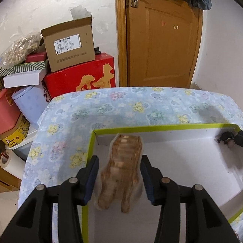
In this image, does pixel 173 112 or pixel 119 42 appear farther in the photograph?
pixel 119 42

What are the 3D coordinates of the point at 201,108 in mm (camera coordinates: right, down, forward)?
(191, -33, 225)

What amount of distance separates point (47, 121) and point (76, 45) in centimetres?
45.6

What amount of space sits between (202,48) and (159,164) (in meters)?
1.44

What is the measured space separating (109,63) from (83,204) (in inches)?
25.93

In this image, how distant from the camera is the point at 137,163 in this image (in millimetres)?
95

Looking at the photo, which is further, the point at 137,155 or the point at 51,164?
the point at 51,164

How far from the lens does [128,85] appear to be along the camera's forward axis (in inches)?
35.94

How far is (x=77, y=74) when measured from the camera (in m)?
0.55

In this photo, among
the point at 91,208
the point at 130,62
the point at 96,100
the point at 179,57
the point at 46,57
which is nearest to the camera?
the point at 91,208

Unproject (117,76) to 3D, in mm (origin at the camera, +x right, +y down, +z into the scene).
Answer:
(-27, -349, 844)

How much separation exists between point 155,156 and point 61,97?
10.07 inches

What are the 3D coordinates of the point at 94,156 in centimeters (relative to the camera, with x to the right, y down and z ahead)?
(-2.6, 3.3, 10.6)

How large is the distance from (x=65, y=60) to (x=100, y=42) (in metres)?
0.29

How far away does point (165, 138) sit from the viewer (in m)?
0.16

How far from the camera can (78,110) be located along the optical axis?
0.737 ft

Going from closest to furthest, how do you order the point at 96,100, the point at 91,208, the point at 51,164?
the point at 91,208 → the point at 51,164 → the point at 96,100

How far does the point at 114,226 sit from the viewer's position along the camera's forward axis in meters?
0.09

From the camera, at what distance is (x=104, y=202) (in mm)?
74

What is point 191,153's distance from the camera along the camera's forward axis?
149 millimetres

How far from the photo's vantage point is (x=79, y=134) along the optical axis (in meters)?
0.18

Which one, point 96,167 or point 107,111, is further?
point 107,111
